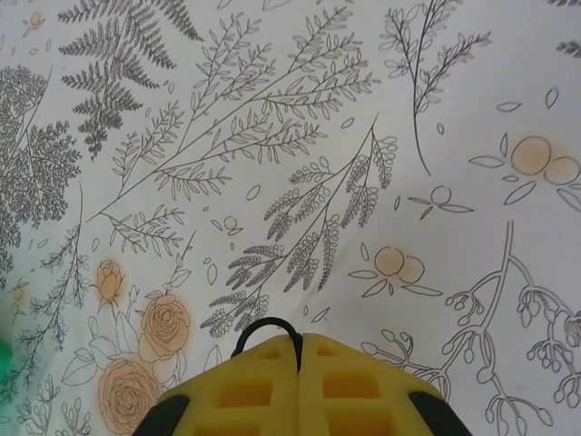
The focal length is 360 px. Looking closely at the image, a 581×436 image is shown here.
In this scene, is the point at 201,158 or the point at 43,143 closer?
the point at 201,158

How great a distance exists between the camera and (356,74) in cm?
13.6

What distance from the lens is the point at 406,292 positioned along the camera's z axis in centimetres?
12.5

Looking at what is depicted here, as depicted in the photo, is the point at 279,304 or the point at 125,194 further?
the point at 125,194

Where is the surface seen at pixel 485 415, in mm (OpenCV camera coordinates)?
(63, 64, 114)

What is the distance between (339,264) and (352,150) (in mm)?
44

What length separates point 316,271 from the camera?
137 mm

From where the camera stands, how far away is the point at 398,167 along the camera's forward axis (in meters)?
0.13

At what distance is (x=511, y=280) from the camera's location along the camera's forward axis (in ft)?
0.37

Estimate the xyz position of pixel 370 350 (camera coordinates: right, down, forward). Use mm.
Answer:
(28, 48, 128)

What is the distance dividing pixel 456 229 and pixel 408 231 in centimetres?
1.6

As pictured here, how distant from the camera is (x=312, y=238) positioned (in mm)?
138

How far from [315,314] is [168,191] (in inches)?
3.44

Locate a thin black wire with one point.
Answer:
(265, 322)

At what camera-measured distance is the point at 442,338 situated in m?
0.12

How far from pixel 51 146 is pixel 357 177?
17.1cm

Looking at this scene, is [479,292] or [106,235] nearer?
[479,292]

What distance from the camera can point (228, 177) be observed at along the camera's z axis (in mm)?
153
